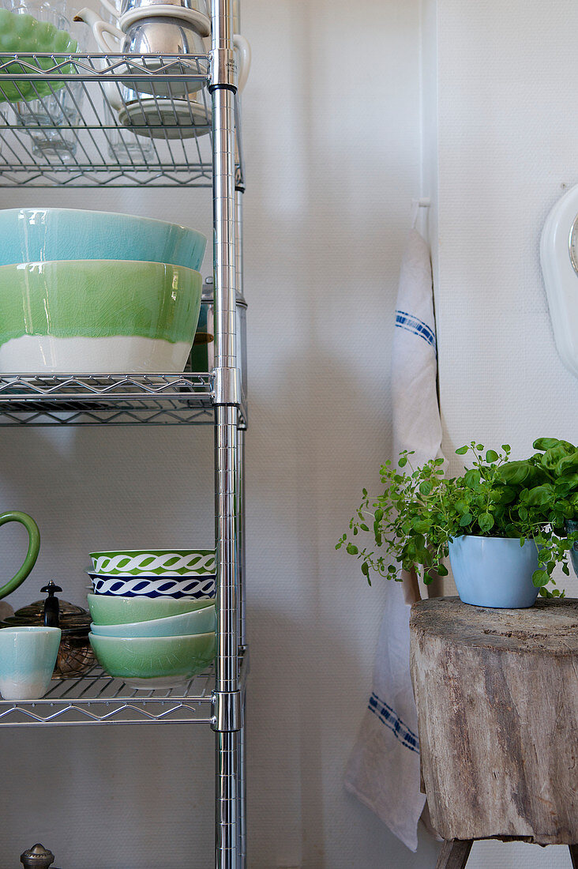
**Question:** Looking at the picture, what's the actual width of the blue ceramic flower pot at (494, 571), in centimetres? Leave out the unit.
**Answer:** 10.4

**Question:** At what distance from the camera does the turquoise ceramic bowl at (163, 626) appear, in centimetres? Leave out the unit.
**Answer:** 116.6

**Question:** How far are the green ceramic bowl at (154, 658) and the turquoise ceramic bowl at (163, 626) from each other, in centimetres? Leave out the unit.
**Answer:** 3.5

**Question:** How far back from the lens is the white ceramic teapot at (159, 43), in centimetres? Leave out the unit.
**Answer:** 121.6

